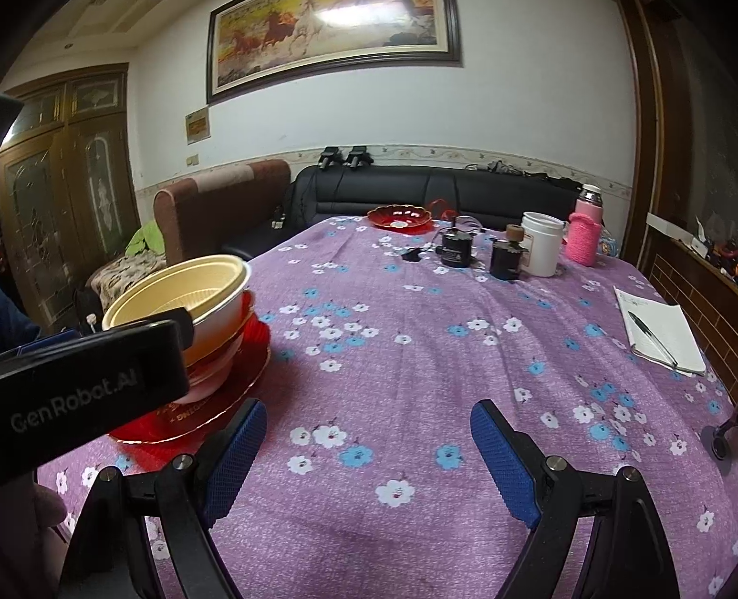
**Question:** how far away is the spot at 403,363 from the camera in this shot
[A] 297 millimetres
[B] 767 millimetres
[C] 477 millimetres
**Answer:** A

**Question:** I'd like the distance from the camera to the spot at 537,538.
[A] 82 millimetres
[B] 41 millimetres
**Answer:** B

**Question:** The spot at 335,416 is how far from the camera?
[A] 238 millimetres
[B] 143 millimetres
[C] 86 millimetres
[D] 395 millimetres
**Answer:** A

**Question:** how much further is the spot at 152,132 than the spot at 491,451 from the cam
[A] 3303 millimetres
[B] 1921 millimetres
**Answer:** B

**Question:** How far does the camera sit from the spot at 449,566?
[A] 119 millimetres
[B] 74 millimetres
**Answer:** A

